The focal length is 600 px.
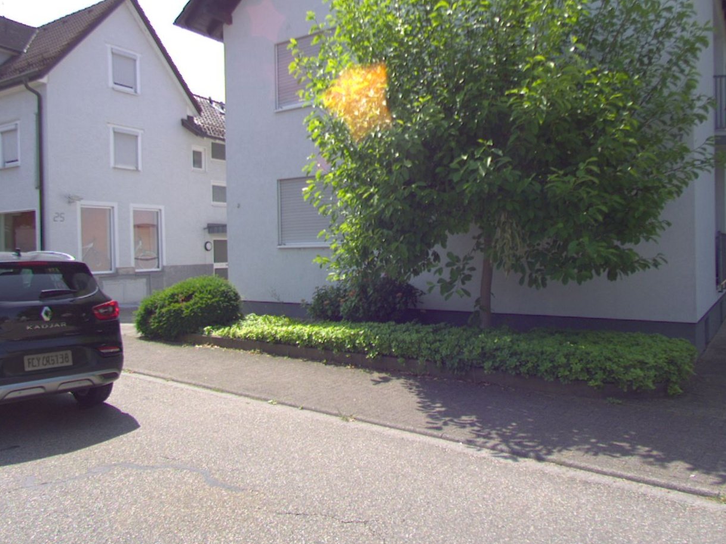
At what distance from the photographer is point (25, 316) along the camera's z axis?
4.42 m

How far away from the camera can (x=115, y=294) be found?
4944 mm

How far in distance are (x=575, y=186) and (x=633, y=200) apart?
1246 mm

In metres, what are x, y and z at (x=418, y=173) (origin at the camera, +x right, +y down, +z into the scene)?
(0.62, -1.06, 6.60)

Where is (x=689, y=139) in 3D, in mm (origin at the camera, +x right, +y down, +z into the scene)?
(4290, -1694, 7832)

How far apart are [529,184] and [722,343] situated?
5816mm

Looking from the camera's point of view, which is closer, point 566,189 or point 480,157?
point 566,189

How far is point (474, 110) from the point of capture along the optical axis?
6240 mm

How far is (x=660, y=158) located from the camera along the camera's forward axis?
6569 mm

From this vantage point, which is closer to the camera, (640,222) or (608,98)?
(608,98)

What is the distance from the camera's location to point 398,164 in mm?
6909

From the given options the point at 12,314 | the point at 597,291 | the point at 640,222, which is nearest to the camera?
the point at 12,314

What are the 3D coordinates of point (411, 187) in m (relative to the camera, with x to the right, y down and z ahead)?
(0.57, -0.97, 7.02)

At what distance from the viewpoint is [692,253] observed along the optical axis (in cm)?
802

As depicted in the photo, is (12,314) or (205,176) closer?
(12,314)

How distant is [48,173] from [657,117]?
16.2 metres

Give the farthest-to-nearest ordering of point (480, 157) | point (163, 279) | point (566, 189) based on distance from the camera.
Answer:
1. point (163, 279)
2. point (480, 157)
3. point (566, 189)

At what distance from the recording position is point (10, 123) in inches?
724

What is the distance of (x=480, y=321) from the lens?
8.72 m

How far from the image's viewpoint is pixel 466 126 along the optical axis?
6.39 meters

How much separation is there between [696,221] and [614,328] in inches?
76.0

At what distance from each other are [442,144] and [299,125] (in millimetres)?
5843

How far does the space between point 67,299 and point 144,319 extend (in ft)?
2.24
